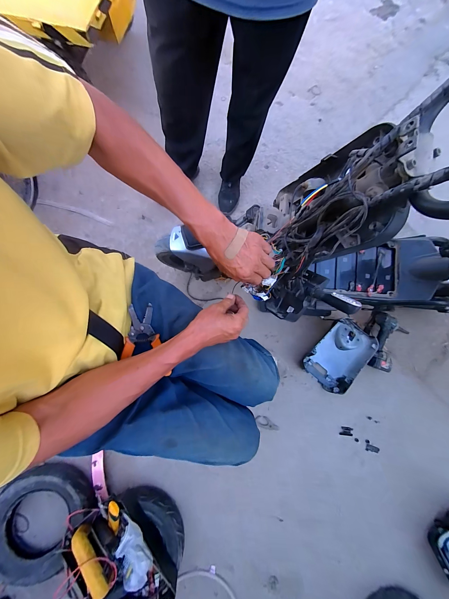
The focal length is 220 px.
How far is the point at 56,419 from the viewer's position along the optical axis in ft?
0.99

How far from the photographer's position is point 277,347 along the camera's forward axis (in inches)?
39.43

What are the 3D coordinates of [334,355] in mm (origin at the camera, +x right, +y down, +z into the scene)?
(477, 243, 966)

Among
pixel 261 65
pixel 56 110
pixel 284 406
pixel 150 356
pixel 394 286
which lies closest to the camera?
pixel 56 110

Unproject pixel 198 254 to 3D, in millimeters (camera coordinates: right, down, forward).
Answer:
(-83, -143, 705)

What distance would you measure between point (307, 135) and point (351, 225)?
4.147 ft

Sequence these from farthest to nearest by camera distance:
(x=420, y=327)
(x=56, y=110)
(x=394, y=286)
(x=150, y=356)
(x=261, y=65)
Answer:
(x=420, y=327) → (x=394, y=286) → (x=261, y=65) → (x=150, y=356) → (x=56, y=110)

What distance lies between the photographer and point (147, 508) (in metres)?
0.74

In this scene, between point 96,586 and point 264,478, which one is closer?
point 96,586

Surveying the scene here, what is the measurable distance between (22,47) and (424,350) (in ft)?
4.76

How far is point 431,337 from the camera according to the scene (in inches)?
40.75

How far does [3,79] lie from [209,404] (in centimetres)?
52.2

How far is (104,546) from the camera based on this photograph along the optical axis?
2.066ft

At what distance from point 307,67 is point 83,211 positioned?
1561mm

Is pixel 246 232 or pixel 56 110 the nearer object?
pixel 56 110

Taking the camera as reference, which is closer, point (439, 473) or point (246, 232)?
point (246, 232)

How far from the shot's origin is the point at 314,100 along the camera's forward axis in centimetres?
130.3

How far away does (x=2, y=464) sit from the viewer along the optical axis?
0.23 metres

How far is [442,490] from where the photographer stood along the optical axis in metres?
0.84

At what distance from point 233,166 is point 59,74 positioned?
2.866ft

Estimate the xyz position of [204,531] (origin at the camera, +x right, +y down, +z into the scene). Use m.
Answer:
(-0.070, 0.820, 0.787)

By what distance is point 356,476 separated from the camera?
87.1cm

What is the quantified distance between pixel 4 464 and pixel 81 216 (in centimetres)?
112.0
